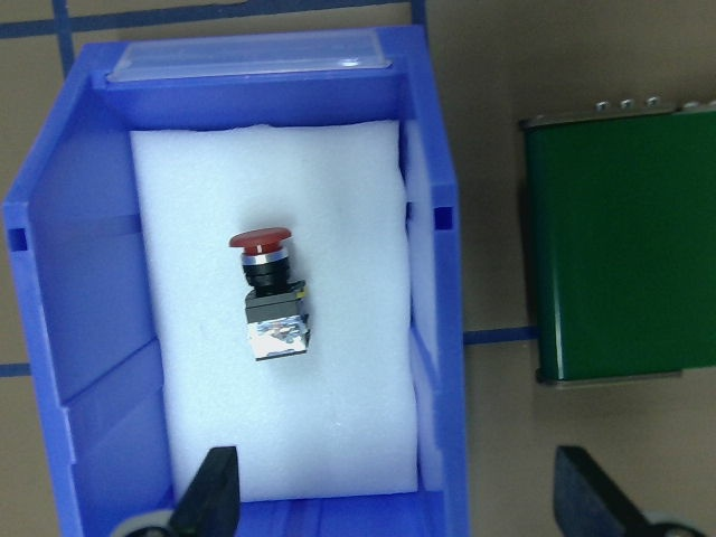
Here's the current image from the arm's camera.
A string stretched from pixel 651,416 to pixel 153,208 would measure 38.7 cm.
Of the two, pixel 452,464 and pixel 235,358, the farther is pixel 235,358.
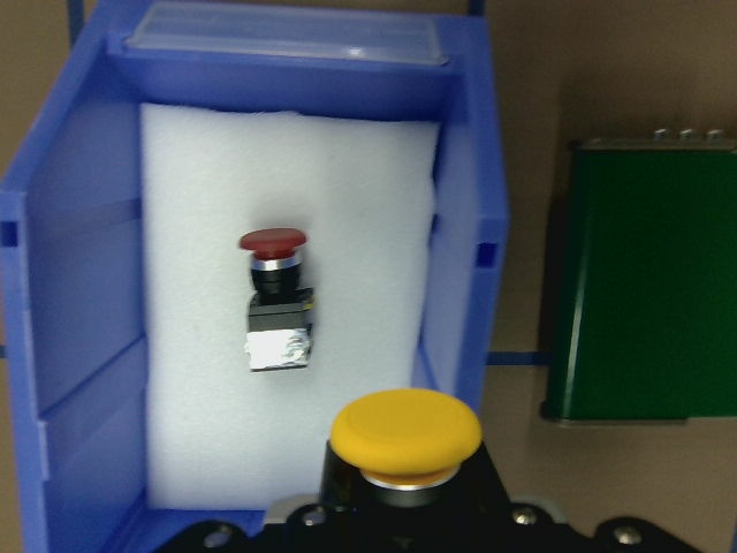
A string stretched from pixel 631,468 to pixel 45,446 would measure 38.2 cm.
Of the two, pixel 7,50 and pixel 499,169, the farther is pixel 7,50.
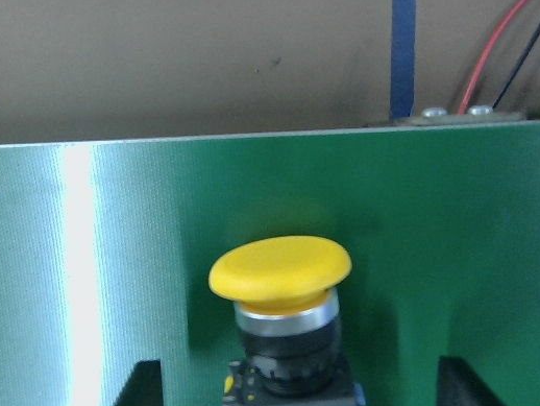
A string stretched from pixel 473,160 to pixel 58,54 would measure 18.2 cm.
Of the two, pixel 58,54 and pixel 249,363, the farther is pixel 58,54.
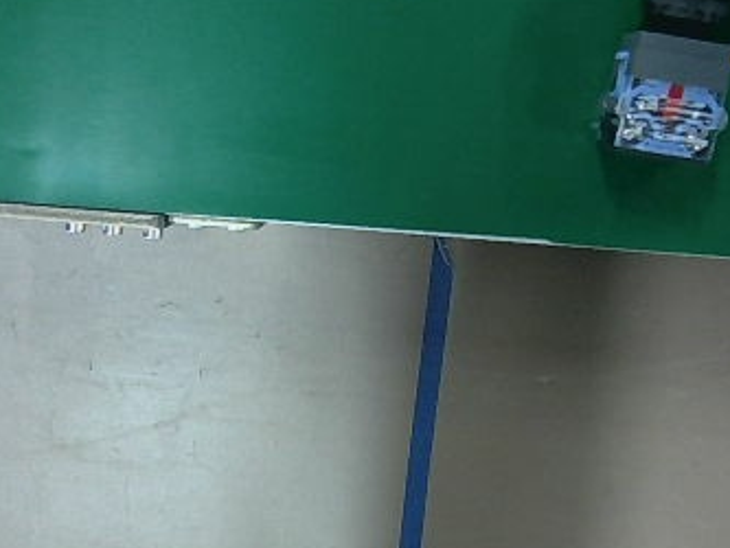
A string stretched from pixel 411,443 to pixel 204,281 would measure 11.8 cm.
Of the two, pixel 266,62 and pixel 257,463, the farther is pixel 257,463.
